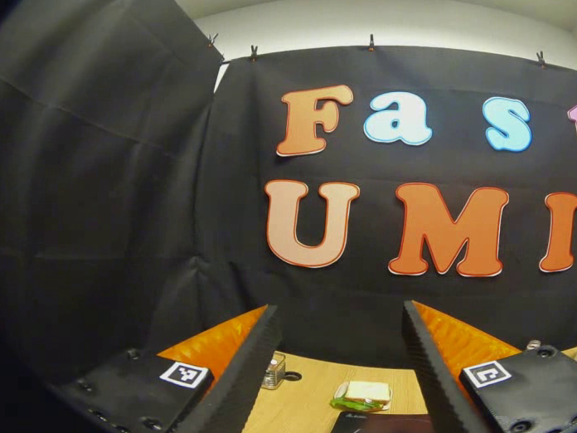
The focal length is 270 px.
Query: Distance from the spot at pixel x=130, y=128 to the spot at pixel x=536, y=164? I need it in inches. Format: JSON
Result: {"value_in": 50.1}
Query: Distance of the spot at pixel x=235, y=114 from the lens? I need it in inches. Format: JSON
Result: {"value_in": 37.9}
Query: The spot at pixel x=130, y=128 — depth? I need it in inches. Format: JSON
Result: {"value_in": 25.9}
